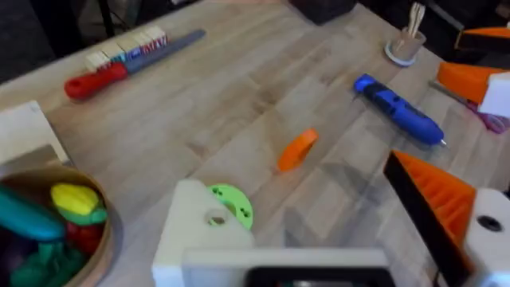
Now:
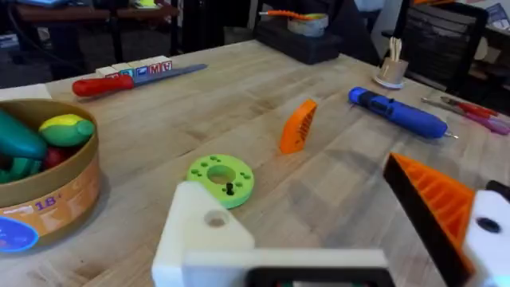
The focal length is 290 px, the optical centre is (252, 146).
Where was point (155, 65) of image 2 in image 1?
[149, 44]
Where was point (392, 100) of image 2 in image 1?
[397, 98]
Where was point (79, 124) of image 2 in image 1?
[93, 215]
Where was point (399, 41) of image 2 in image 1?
[423, 7]
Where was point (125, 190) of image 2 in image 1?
[135, 228]
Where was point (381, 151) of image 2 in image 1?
[374, 163]
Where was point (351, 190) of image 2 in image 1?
[338, 215]
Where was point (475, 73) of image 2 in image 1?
[502, 9]
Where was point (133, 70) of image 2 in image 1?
[125, 54]
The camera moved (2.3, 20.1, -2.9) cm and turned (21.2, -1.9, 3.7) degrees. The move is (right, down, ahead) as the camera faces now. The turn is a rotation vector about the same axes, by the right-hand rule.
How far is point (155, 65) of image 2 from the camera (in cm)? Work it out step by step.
Match in image 1: (149, 44)
Lens distortion: small
With the camera's turn undone = (149, 44) rotated by (-21.2, 1.9, -3.7) degrees = (162, 162)
Parallax in y = 162 - 65 = 97 px
Pixels from centre = 162 - 146 = 16 px
Depth = (focal length × move down - pixels from centre × move ahead) / parallax = (290 × 20.1 - 16 × (-2.9)) / 97 = (5829 - (-46.4)) / 97 = 5875.4 / 97 = 60.6 cm
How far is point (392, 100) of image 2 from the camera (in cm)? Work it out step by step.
Match in image 1: (397, 98)
Lens distortion: small
With the camera's turn undone = (397, 98) rotated by (-21.2, 1.9, -3.7) degrees = (410, 197)
Parallax in y = 197 - 100 = 97 px
Pixels from centre = 197 - 146 = 51 px
Depth = (focal length × move down - pixels from centre × move ahead) / parallax = (290 × 20.1 - 51 × (-2.9)) / 97 = (5829 - (-147.9)) / 97 = 5976.9 / 97 = 61.6 cm
